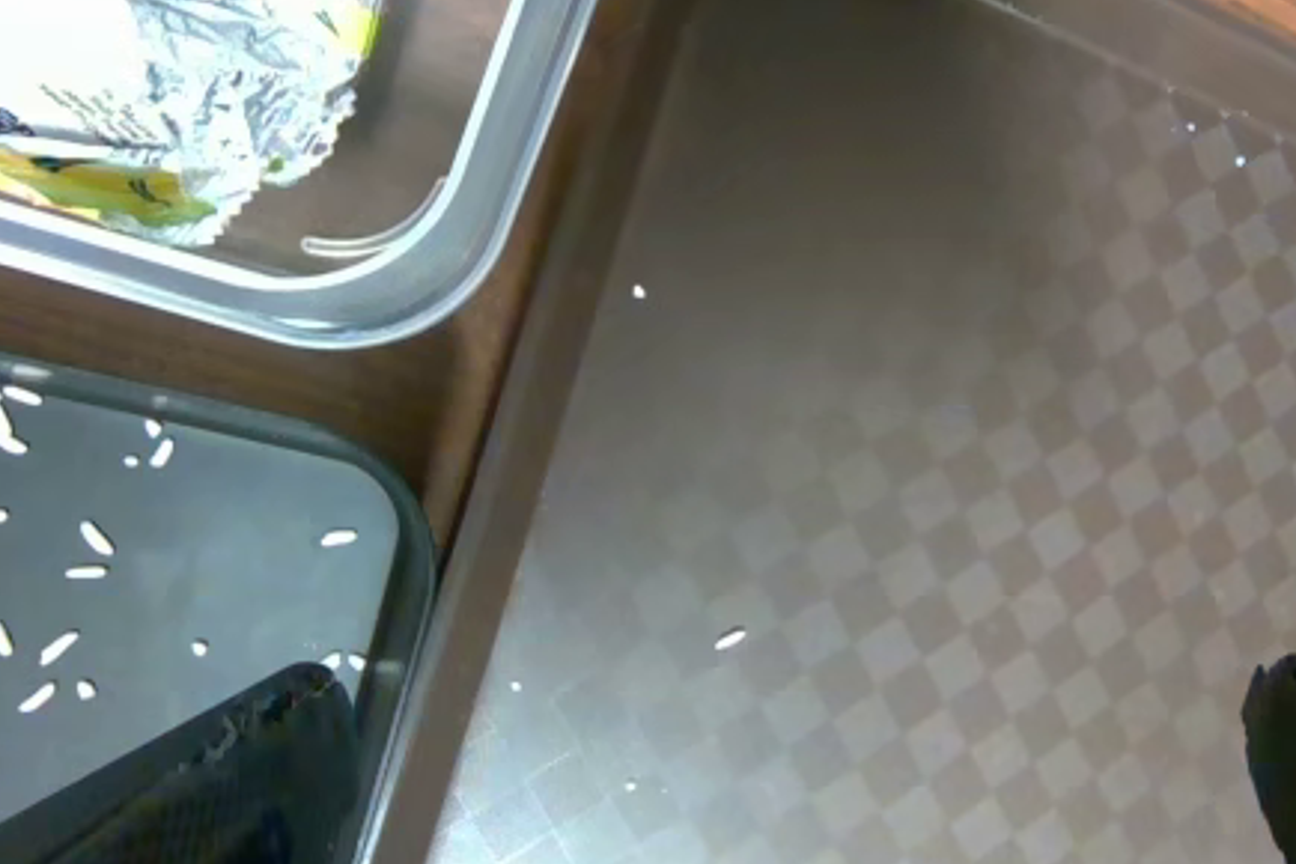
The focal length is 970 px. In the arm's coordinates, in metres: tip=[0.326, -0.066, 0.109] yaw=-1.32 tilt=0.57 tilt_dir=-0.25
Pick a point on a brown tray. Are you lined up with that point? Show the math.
Brown tray: pixel (1088, 373)
Going straight down, the gripper lands at: (627, 548)
Error right in the image ≈ 0.111 m
Error up in the image ≈ 0.039 m
Image right, in the arm's axes = (cos(yaw), sin(yaw)) = (cos(-1.32), sin(-1.32)) = (0.248, -0.969)
Image up, in the arm's axes = (-sin(yaw), cos(yaw)) = (0.969, 0.248)
Move = error right * image right + error up * image up = 0.111 * (0.248, -0.969) + 0.039 * (0.969, 0.248) = (0.065, -0.098) m
New position = tip + move = (0.326, -0.066) + (0.065, -0.098) = (0.391, -0.164) m
Distance to move = sqrt(0.065^2 + (-0.098)^2) = 0.118 m
Lined up (within 0.02 m)? 0.118 >= 0.02, so no
